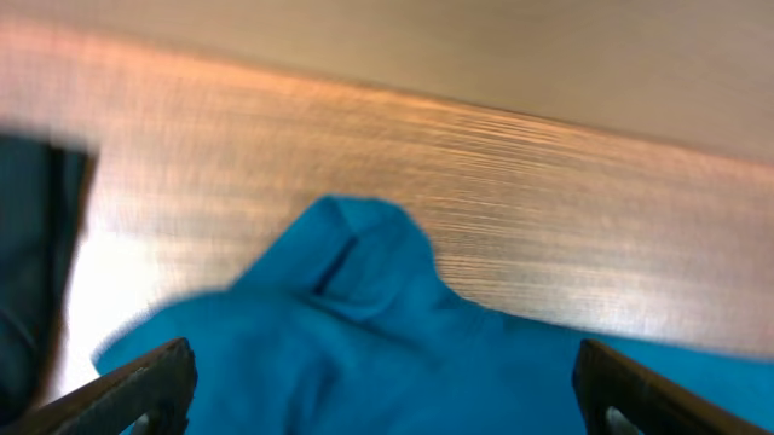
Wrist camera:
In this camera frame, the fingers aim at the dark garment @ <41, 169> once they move up.
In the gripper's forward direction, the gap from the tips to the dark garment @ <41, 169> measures 89 mm.
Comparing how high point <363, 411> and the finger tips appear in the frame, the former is lower.
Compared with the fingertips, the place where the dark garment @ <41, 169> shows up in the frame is higher.
